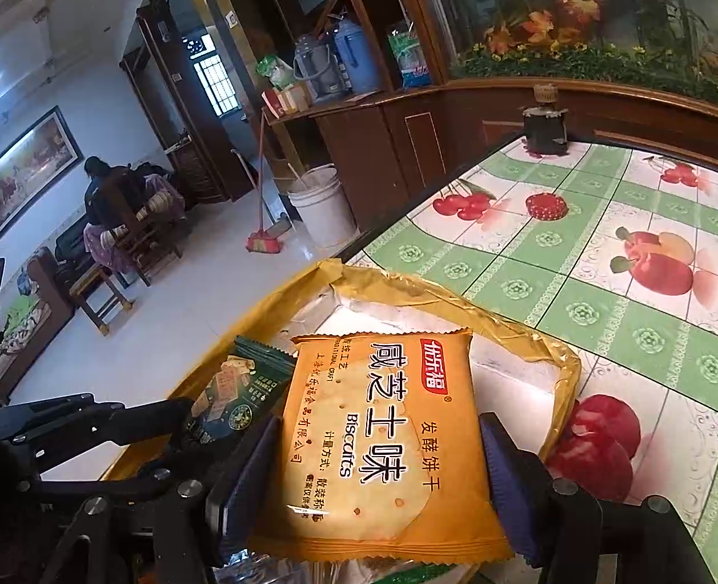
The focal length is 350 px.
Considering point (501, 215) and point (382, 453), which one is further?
point (501, 215)

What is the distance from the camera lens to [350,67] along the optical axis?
1.295 metres

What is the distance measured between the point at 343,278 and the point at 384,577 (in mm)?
181

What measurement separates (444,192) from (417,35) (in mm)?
1097

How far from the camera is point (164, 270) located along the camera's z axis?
109.35 inches

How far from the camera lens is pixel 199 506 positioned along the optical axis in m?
0.065

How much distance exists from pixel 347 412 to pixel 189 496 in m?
0.060

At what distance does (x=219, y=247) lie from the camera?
2.614 metres

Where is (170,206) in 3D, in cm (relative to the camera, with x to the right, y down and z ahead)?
(-170.9, -80.8, 281.4)

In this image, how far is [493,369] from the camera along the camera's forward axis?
0.181 meters

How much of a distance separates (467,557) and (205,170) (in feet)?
13.144

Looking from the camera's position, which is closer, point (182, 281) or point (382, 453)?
point (382, 453)

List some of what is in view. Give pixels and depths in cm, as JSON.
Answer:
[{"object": "flat orange biscuit packet", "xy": [377, 436], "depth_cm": 10.4}, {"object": "green packet", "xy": [235, 396], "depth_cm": 16.8}]

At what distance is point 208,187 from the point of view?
3610 millimetres

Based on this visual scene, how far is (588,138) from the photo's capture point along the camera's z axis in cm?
39.1

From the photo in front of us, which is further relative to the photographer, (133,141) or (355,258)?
(133,141)

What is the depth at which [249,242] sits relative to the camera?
229.2 centimetres

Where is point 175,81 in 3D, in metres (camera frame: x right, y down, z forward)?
(-1.827, -2.137, 2.698)
